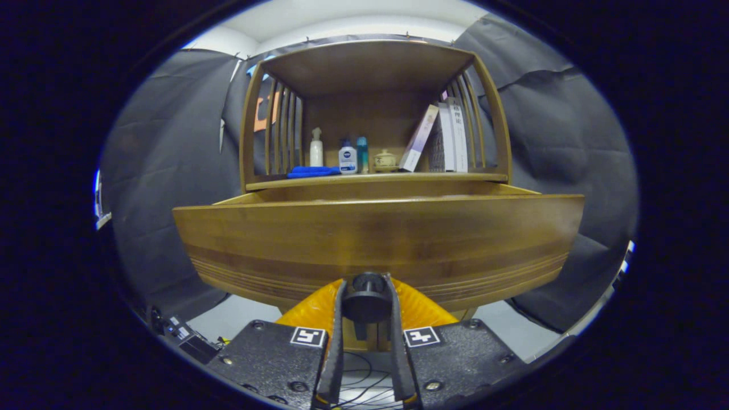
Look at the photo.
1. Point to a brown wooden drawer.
[375, 240]
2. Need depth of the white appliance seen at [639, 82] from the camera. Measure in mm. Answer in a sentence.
I can't tell, because I don't see any white appliance.
